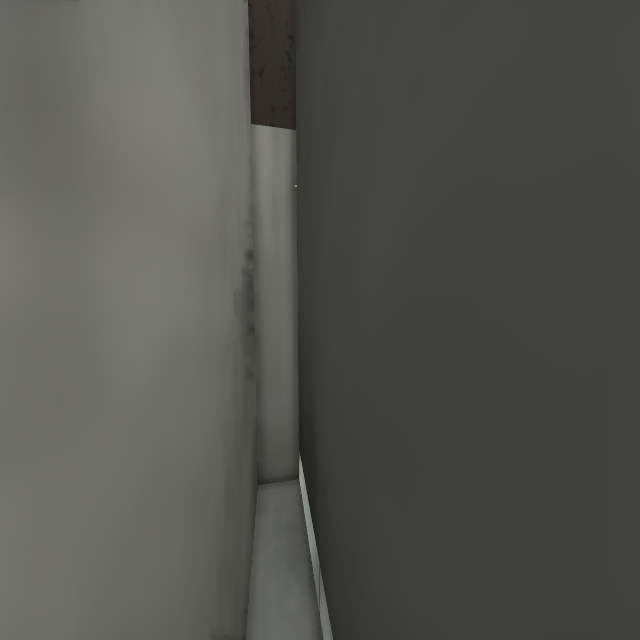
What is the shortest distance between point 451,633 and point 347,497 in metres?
0.173

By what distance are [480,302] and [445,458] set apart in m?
0.077

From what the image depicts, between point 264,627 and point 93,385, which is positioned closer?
point 93,385

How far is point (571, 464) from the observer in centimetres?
6.6

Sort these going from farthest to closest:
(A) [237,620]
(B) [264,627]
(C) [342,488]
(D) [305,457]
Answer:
(D) [305,457]
(B) [264,627]
(A) [237,620]
(C) [342,488]

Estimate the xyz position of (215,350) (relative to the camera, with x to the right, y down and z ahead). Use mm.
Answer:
(-109, 32, 248)

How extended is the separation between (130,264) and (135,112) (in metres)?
0.070

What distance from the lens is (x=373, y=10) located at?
0.606 feet

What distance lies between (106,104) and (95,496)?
140 millimetres

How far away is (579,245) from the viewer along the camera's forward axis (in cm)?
6.3

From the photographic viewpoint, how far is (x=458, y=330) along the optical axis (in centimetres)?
10.5

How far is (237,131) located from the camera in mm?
444

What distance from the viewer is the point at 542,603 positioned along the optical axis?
74 mm

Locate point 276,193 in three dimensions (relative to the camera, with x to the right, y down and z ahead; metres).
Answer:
(-0.137, -0.397, 0.746)

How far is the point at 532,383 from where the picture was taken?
0.075m

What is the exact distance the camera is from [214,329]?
24.5 centimetres

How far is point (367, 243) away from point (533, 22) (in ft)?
0.445

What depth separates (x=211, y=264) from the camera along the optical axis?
23.7 centimetres

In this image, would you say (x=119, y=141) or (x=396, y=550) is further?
(x=396, y=550)

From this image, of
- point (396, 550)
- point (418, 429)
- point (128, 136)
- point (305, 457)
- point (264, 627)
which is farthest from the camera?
point (305, 457)

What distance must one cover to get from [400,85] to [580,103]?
0.411 feet

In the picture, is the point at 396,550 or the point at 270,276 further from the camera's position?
the point at 270,276

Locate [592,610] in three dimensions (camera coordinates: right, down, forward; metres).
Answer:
(0.071, 0.076, 0.062)
